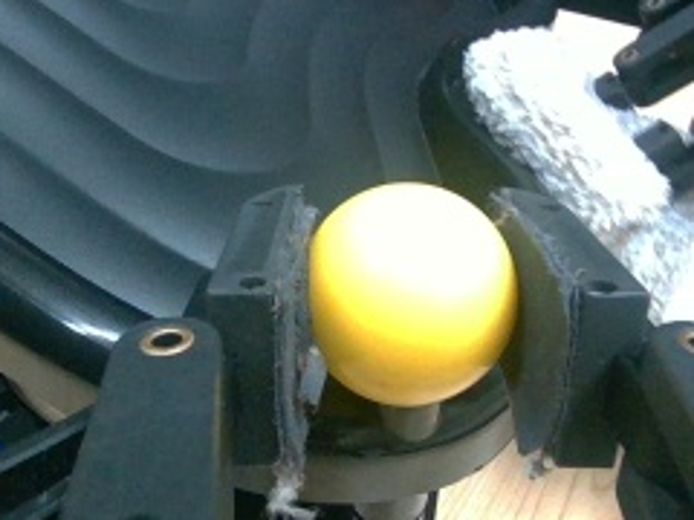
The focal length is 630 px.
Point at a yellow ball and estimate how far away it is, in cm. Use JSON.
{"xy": [412, 275], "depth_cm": 8.2}
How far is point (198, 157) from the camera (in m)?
0.152
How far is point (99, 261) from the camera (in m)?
0.120
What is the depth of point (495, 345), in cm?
8.5
